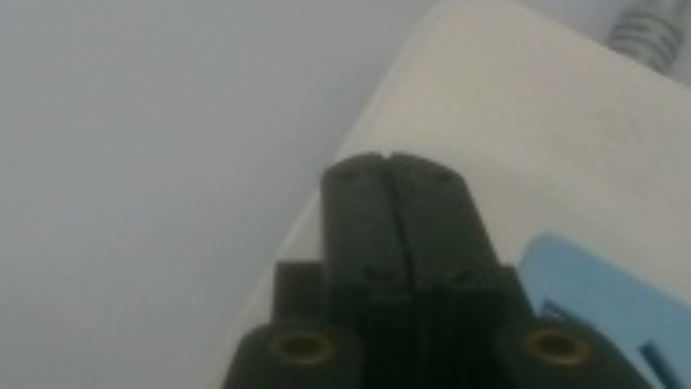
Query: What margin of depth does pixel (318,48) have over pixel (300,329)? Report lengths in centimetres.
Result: It's 8.3 centimeters farther away.
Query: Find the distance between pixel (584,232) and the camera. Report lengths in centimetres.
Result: It's roughly 12.0 centimeters from the lens.
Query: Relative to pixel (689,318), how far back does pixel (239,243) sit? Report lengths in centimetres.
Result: That's about 3.0 centimeters.
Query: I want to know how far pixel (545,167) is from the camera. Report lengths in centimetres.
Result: Roughly 12.3 centimeters.
